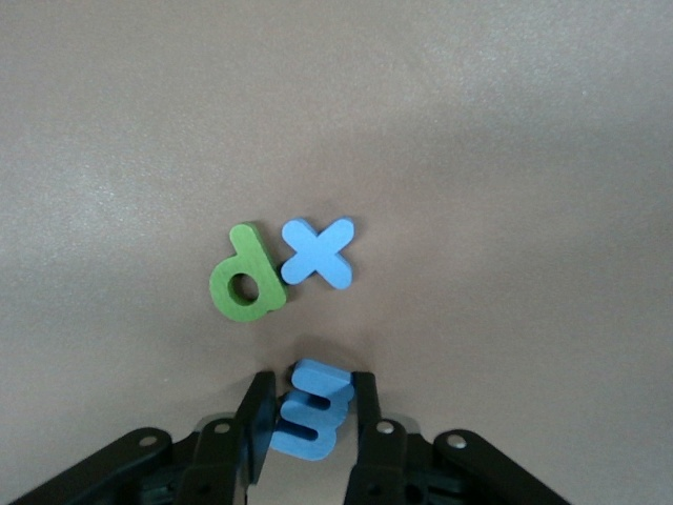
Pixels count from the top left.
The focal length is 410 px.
How far do you reckon the point at (x=384, y=136) is from the point at (x=121, y=121)?
1: 132 mm
2: 40 mm
3: 60 mm
4: 89 mm
-> 4
How far is the blue E-shaped letter near (x=311, y=416) from me, looking through this camera?
1: 147 mm
2: 307 mm
3: 71 mm
4: 34 mm
-> 1
what is distance between the point at (x=235, y=118) and the blue E-shaped letter near (x=311, y=416)
1: 108 mm
2: 59 mm
-> 1
Straight-line distance, the point at (x=604, y=64) to the point at (x=495, y=77)?
1: 23 mm
2: 36 mm
-> 2
What is the distance between the camera and the point at (x=600, y=376)?
1: 43 mm
2: 289 mm
3: 82 mm
4: 154 mm
-> 4
Looking at this photo, what's the depth of the point at (x=121, y=121)?
1: 89 mm
2: 136 mm
-> 2
